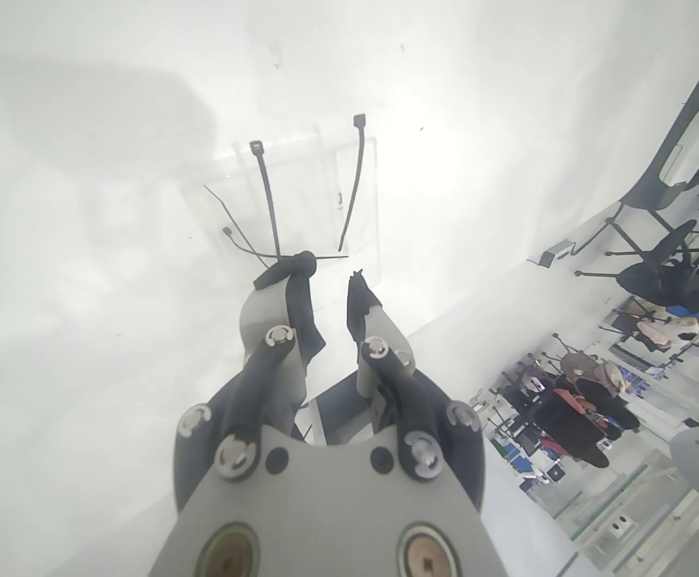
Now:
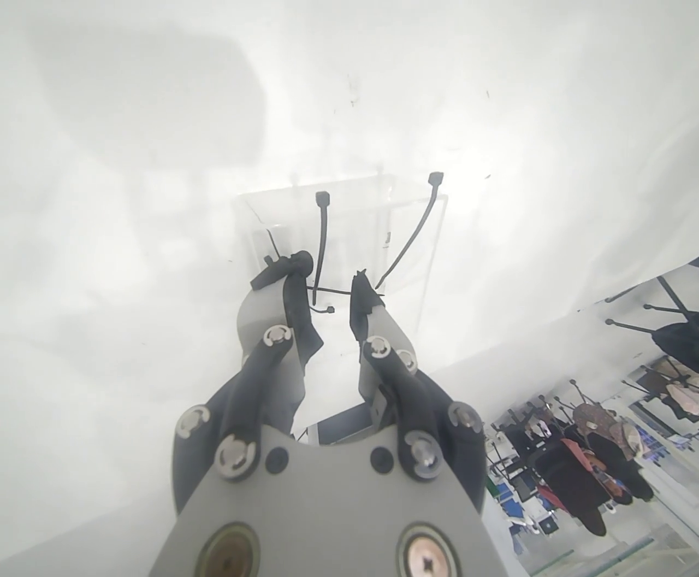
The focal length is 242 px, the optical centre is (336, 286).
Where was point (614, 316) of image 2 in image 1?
[581, 267]
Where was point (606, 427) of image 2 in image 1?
[591, 370]
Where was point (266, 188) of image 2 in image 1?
[211, 159]
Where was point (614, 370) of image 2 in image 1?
[590, 318]
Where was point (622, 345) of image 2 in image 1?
[592, 293]
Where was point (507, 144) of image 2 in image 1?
[431, 95]
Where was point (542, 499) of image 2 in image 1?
[546, 449]
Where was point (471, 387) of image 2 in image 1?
[464, 357]
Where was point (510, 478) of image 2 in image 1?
[514, 437]
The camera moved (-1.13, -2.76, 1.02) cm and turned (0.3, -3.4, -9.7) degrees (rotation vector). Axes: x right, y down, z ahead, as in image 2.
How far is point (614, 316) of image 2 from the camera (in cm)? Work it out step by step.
Match in image 1: (581, 267)
Lens distortion: small
Corrected for the turn = (581, 267) rotated by (-0.3, 3.4, 9.7) degrees = (612, 313)
Disparity in y = 313 - 316 = -3 px, too small to triangulate
Estimated depth ~ 220.5 cm
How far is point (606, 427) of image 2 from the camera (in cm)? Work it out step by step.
Match in image 1: (591, 370)
Lens distortion: small
Corrected for the turn = (591, 370) rotated by (-0.3, 3.4, 9.7) degrees = (604, 423)
Disparity in y = 423 - 427 = -4 px, too small to triangulate
Estimated depth ~ 261.4 cm
